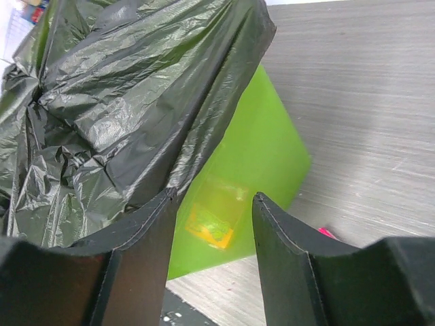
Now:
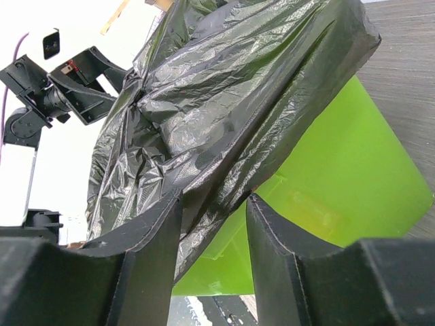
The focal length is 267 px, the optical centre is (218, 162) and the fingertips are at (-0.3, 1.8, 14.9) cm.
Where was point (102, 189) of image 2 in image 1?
[15, 202]
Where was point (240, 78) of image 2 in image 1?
[167, 62]
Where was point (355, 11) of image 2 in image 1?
[262, 1]
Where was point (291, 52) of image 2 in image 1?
[219, 34]
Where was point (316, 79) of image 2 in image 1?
[245, 54]
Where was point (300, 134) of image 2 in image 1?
[236, 103]
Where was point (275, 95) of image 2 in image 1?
[215, 69]
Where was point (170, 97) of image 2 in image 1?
[87, 88]
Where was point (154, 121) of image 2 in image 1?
[67, 118]
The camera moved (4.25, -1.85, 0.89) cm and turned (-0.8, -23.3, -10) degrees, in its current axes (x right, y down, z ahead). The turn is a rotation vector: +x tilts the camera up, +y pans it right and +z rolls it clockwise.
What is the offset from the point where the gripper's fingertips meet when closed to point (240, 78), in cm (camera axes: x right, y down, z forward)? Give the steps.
In image 1: (167, 62)
Lens distortion: small
Corrected for the turn = (167, 62) rotated by (0.8, 23.3, 10) degrees = (296, 58)
Parallax in x = 296 - 240 = 56 px
Pixels from centre = 296 - 218 = 78 px
Depth = (focal length * move right - pixels from centre * move ahead) / parallax = (267 * 4.25 - 78 * 0.89) / 56 = (1134.75 - 69.42) / 56 = 1065.33 / 56 = 19.0 cm
Right of the camera = (x - centre x) * depth / focal length = (240 - 218) * 19.0 / 267 = 1.6 cm
Down from the camera = (y - centre y) * depth / focal length = (78 - 162) * 19.0 / 267 = -6.0 cm
Offset = (right, down, depth) - fingertips = (1.6, -6.0, 19.0) - (-0.3, 1.8, 14.9) = (1.9, -7.8, 4.1) cm
Between the fingers? no
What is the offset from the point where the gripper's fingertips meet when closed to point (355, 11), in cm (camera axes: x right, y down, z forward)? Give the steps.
In image 1: (262, 1)
Lens distortion: small
Corrected for the turn = (262, 1) rotated by (0.8, 23.3, 10) degrees = (426, -14)
Parallax in x = 426 - 355 = 71 px
Pixels from centre = 426 - 218 = 208 px
Depth = (focal length * move right - pixels from centre * move ahead) / parallax = (267 * 4.25 - 208 * 0.89) / 71 = (1134.75 - 185.12) / 71 = 949.63 / 71 = 13.4 cm
Right of the camera: about 7.0 cm
Down from the camera: about -7.8 cm
Offset = (right, down, depth) - fingertips = (7.0, -7.8, 13.4) - (-0.3, 1.8, 14.9) = (7.3, -9.6, -1.5) cm
Between the fingers? no
